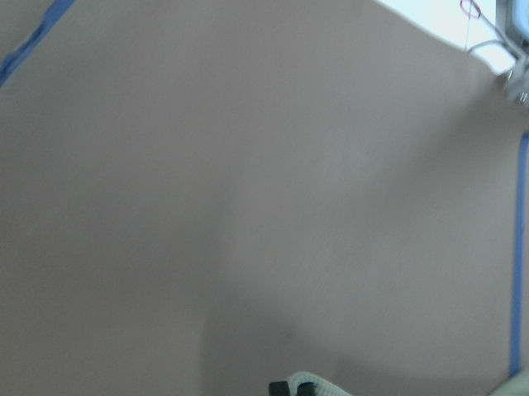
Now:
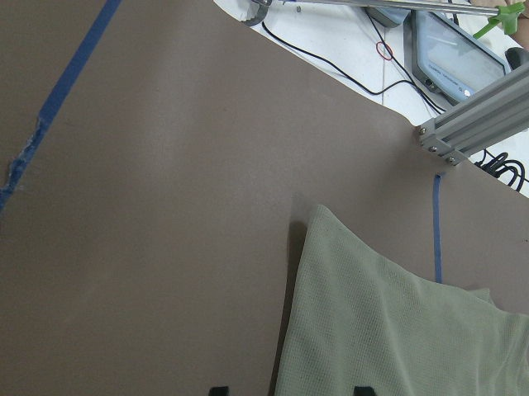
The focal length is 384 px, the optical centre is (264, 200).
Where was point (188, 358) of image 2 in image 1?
out of view
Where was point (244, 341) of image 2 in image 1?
out of view
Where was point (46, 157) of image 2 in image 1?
out of view
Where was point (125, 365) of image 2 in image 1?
out of view
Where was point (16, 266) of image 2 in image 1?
out of view
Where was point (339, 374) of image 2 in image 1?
out of view
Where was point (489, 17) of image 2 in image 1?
out of view
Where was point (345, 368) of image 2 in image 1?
out of view
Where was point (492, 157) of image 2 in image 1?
out of view
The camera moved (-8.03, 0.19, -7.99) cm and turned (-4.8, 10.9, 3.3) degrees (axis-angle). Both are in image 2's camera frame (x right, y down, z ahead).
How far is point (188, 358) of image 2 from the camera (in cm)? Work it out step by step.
In image 1: out of view, so can't triangulate
Estimated depth: about 25.9 cm
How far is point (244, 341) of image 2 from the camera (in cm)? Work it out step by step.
In image 1: out of view, so can't triangulate
Estimated depth: about 28.2 cm
